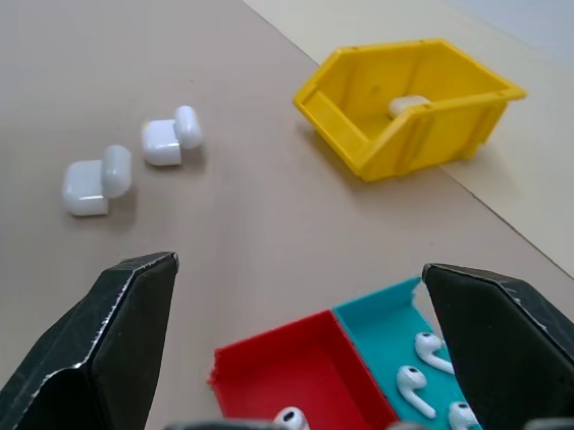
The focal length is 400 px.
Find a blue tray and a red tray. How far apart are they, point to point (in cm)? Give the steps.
Blue tray: pixel (382, 323), depth ≈ 26.3 cm
Red tray: pixel (303, 364), depth ≈ 23.8 cm
Difference in the image plane ≈ 5.7 cm
Depth difference = 26.3 − 23.8 = 2.5 cm
Straight-line distance = √(difference in the image plane² + depth difference²) = √(5.7² + 2.5²) = 6.2 cm
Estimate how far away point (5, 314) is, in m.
0.24
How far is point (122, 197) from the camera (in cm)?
32.1
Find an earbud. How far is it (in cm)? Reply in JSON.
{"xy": [412, 379], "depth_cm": 22.9}
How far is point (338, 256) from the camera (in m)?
0.30
